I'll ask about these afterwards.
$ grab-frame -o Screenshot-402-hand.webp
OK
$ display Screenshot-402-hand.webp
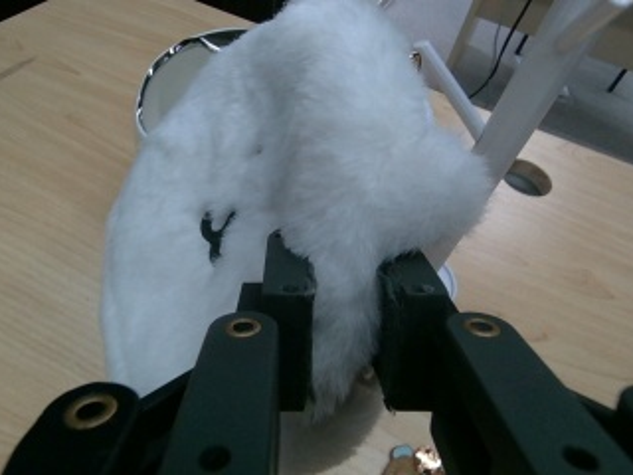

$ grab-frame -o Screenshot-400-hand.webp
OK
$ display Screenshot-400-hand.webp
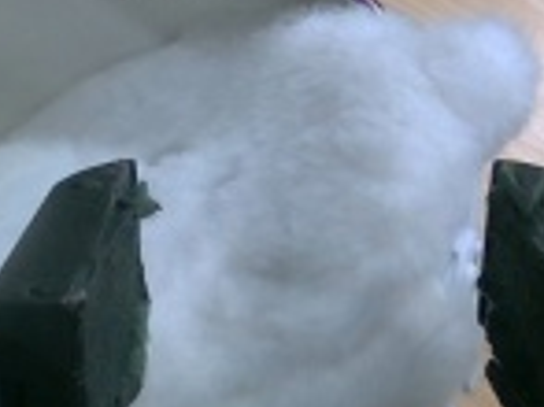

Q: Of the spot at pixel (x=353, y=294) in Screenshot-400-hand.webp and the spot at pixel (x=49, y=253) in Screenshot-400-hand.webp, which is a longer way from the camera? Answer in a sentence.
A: Comparing the spot at pixel (x=353, y=294) in Screenshot-400-hand.webp with the spot at pixel (x=49, y=253) in Screenshot-400-hand.webp, the object at greater depth is the spot at pixel (x=353, y=294) in Screenshot-400-hand.webp.
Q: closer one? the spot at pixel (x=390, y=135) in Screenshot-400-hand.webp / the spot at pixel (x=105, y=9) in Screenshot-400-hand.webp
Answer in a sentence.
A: The nearer to the camera, of the spot at pixel (x=390, y=135) in Screenshot-400-hand.webp and the spot at pixel (x=105, y=9) in Screenshot-400-hand.webp, is the spot at pixel (x=390, y=135) in Screenshot-400-hand.webp.
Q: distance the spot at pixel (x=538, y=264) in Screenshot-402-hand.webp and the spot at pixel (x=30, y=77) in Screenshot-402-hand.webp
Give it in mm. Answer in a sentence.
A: The direct distance between the spot at pixel (x=538, y=264) in Screenshot-402-hand.webp and the spot at pixel (x=30, y=77) in Screenshot-402-hand.webp works out to 480mm.
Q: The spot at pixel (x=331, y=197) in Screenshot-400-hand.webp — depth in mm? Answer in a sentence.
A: The z-distance from the camera to the spot at pixel (x=331, y=197) in Screenshot-400-hand.webp is 122mm.
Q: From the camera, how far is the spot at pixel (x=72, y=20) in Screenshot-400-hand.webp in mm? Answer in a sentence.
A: The spot at pixel (x=72, y=20) in Screenshot-400-hand.webp sits 177mm from the camera.
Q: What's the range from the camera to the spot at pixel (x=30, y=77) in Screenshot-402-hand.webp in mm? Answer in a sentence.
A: The camera is separated from the spot at pixel (x=30, y=77) in Screenshot-402-hand.webp by 394mm.
